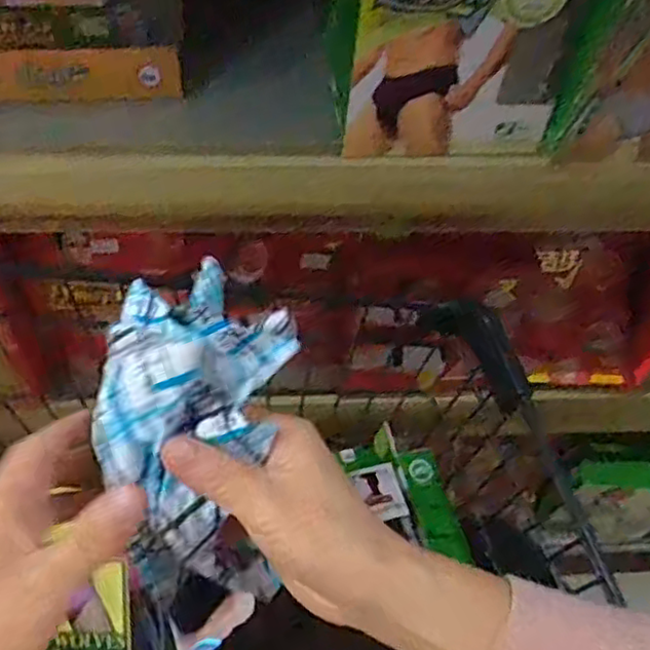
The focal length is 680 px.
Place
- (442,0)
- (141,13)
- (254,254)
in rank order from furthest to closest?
(254,254)
(141,13)
(442,0)

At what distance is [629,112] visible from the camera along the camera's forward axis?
0.400 m

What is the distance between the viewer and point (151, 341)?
0.298m

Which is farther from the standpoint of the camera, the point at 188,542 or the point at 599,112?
the point at 599,112

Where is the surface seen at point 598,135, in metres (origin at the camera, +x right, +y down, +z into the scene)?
(0.164, -0.115, 0.413)

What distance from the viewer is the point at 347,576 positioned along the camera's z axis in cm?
29.7

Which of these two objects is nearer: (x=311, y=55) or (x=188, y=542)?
(x=188, y=542)

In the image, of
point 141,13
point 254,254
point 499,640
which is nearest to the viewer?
point 499,640

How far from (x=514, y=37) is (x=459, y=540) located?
362 mm

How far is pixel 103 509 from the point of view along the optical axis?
10.73 inches

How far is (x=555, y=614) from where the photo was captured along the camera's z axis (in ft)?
1.006

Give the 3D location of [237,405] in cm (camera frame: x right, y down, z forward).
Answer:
(-4.0, 3.6, 31.0)

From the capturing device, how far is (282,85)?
0.397 metres

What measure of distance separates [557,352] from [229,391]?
0.449 metres

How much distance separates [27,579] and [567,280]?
53.0cm

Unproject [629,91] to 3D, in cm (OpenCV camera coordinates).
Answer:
(17.3, -13.3, 39.0)

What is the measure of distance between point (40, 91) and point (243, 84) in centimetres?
12.9

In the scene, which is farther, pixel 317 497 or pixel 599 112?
pixel 599 112

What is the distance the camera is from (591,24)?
0.358 meters

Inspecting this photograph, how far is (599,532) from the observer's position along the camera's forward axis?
3.077 ft

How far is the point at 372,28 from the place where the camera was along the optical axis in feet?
1.149

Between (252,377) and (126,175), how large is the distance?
0.203 metres

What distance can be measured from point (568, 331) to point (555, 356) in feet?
0.102
